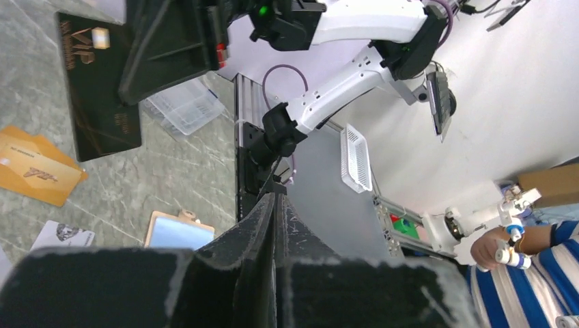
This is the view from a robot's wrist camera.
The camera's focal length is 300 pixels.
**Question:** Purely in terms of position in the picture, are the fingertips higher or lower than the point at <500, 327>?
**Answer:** higher

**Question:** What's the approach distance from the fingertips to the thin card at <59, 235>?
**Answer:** 0.076 m

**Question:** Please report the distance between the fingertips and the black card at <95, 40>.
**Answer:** 0.146 m

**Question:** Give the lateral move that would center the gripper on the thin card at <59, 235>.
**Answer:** 0.275 m to the left

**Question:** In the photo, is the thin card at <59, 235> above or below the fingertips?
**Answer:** below

